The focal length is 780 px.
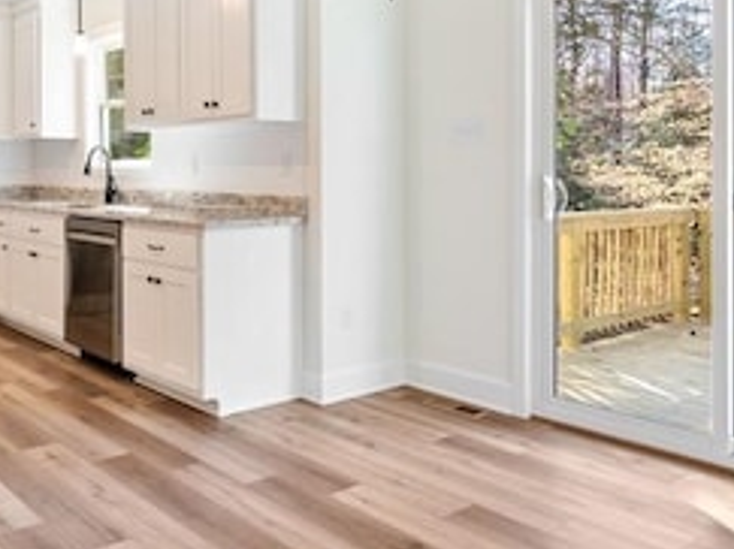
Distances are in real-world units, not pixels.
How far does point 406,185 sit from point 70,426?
2.11 metres

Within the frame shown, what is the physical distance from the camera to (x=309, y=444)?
336 centimetres

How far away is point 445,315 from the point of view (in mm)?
4201

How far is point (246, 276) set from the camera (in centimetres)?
374

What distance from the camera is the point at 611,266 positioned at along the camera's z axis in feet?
12.7

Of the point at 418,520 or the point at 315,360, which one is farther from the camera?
the point at 315,360

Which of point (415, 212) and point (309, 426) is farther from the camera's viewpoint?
point (415, 212)

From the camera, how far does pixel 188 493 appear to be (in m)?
2.78

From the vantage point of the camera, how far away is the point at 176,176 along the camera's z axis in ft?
15.6

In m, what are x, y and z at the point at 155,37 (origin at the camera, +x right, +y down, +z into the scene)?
(-1.19, -1.33, 4.09)

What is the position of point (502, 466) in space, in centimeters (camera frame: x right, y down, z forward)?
(46, 71, 330)

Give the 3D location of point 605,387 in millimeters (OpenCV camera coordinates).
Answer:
(1011, 484, 4002)

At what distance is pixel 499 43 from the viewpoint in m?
3.84

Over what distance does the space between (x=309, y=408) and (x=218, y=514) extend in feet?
4.11

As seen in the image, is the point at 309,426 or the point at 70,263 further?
the point at 70,263

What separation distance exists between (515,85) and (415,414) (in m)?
1.60

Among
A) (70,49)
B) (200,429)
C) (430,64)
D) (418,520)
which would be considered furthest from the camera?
(70,49)

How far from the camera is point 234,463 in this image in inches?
122

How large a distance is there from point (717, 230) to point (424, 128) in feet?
4.56

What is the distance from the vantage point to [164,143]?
189 inches

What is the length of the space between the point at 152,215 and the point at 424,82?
157cm

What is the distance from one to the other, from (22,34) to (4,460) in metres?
3.64

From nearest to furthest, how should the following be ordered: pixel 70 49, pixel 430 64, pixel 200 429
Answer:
pixel 200 429
pixel 430 64
pixel 70 49
